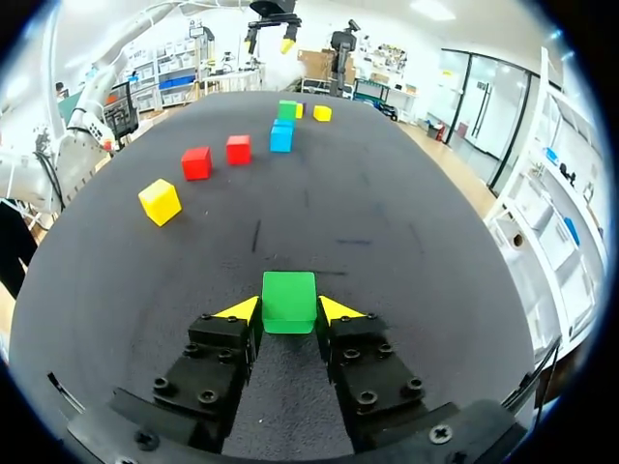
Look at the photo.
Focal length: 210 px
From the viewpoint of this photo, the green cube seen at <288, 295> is 10.5cm away.
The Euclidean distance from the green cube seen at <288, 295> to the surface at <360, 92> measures 450.1cm.
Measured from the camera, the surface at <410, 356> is 10.7cm away.
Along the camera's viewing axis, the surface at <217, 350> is 6.1cm out.
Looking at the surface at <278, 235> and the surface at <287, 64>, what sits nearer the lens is the surface at <278, 235>.
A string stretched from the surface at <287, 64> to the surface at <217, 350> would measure 436.2cm.
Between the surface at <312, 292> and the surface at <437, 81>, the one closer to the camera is the surface at <312, 292>.
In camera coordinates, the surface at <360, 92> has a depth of 340.3cm.
